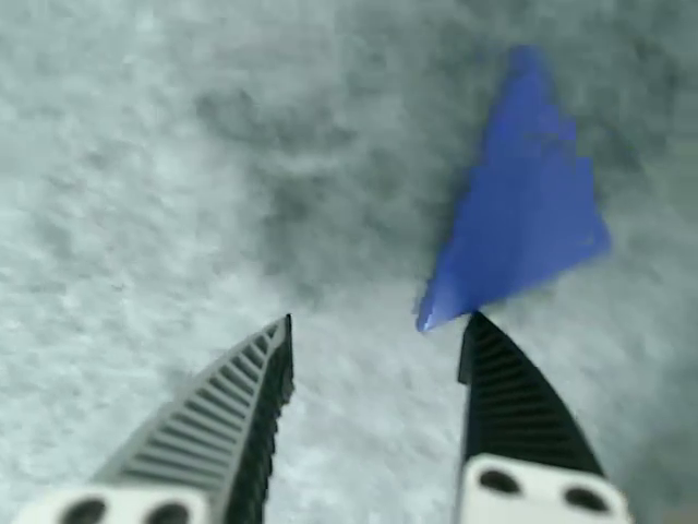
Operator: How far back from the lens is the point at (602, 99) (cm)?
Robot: 11.0 centimetres
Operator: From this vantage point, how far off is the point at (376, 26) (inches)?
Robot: 4.2 inches
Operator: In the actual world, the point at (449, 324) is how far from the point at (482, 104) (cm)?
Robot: 5.7 centimetres
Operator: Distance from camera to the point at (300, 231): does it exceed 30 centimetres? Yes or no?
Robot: No
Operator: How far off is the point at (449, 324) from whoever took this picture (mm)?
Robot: 133 millimetres
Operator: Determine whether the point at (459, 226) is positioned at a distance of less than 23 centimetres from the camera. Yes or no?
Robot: Yes
